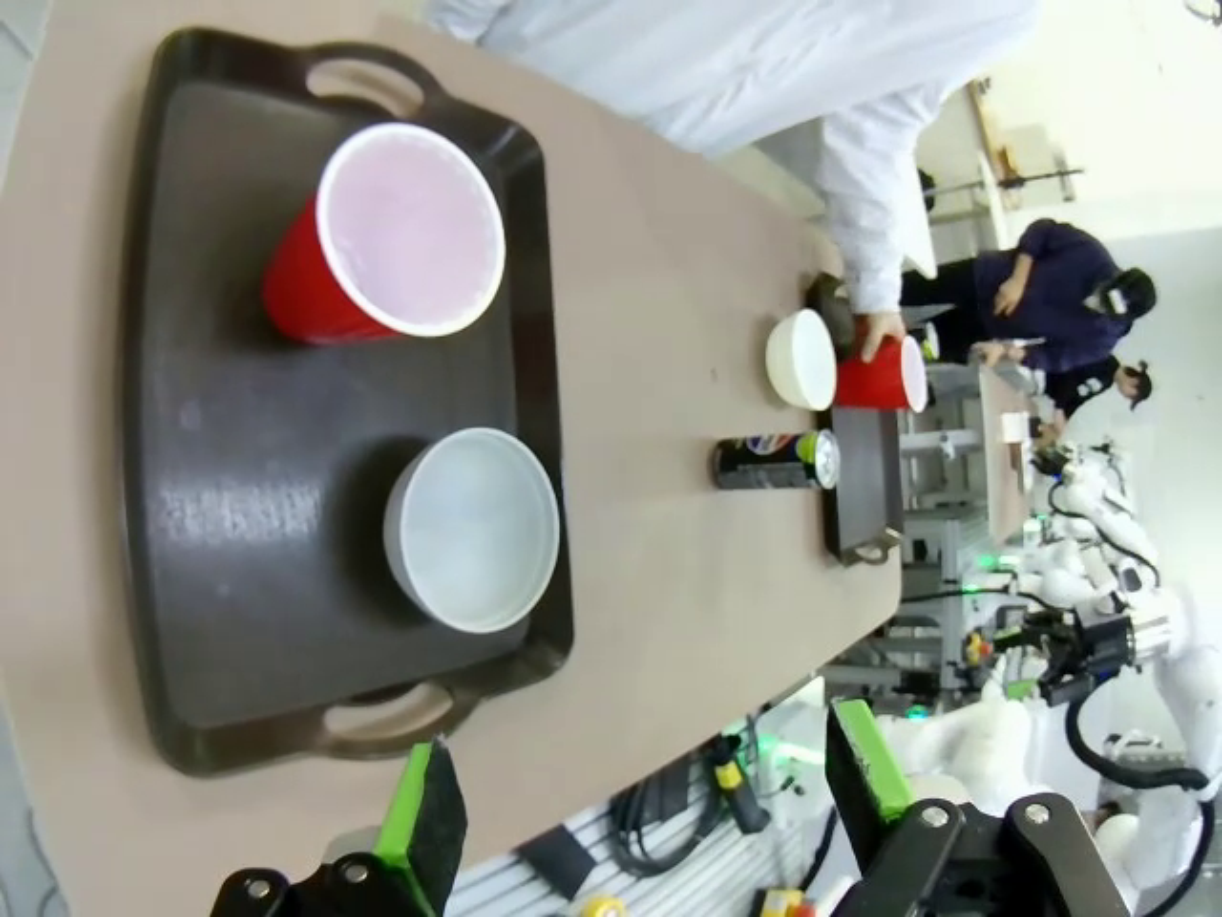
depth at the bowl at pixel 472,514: 42.7 cm
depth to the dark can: 61.0 cm
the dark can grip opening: 5.0 cm
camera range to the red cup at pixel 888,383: 84.6 cm
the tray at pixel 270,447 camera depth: 34.8 cm
